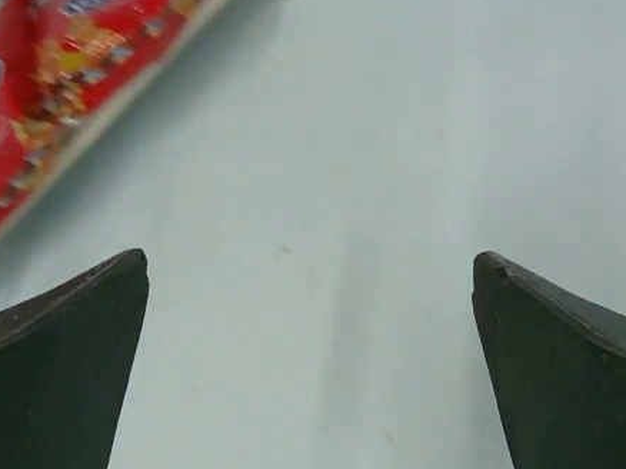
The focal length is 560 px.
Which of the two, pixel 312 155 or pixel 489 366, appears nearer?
pixel 489 366

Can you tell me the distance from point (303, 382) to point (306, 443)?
35 mm

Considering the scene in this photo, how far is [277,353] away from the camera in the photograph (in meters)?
0.360

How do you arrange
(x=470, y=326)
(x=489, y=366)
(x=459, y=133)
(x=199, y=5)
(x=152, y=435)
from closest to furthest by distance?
(x=489, y=366) → (x=470, y=326) → (x=459, y=133) → (x=152, y=435) → (x=199, y=5)

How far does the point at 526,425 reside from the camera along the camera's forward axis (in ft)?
0.377

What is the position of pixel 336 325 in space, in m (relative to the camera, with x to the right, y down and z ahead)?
(0.014, 0.055, 0.344)

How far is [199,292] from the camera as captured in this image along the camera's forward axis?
41.9 cm

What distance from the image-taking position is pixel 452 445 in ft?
0.929

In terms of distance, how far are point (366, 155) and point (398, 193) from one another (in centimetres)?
4.1

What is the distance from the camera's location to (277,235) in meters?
0.396

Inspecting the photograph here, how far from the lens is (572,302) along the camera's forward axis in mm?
106

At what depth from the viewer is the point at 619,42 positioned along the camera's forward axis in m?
0.306

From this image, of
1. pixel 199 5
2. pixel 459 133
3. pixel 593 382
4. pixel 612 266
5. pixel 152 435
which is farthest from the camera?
pixel 199 5

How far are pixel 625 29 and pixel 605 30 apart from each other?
10 millimetres

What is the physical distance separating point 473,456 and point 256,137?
0.919 feet

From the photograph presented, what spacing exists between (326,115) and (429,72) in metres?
0.082

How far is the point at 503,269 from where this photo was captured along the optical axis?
12.8cm

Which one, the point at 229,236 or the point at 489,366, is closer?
the point at 489,366

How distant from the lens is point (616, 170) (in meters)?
0.284

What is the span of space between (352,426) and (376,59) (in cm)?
25.2

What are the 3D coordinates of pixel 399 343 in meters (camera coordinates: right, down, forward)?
(0.048, 0.061, 0.317)

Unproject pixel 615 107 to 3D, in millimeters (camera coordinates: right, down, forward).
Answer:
(163, -68, 295)

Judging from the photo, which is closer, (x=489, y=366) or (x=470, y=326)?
(x=489, y=366)
